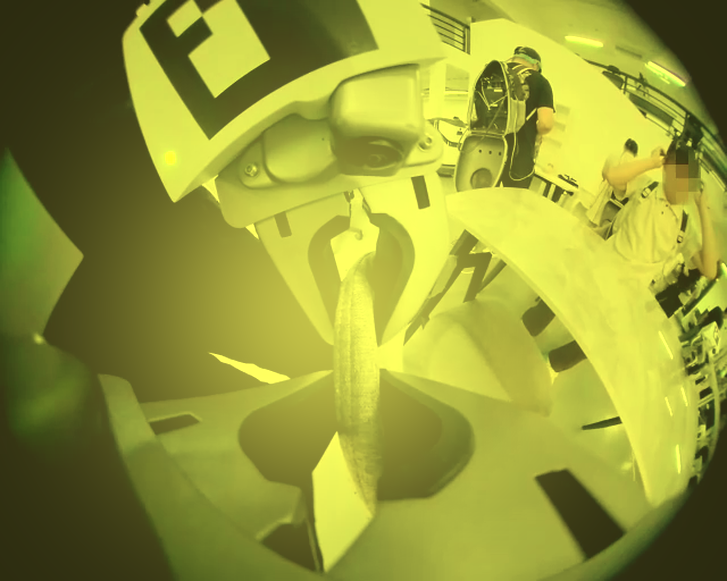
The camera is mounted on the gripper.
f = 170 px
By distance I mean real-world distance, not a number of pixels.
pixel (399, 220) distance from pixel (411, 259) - 2.6 cm
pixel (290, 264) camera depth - 10.3 cm
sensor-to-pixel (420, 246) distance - 10.4 cm
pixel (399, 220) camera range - 9.8 cm
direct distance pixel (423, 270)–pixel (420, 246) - 1.6 cm
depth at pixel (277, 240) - 9.8 cm
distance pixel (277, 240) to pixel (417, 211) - 8.8 cm
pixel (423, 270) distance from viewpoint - 10.9 cm
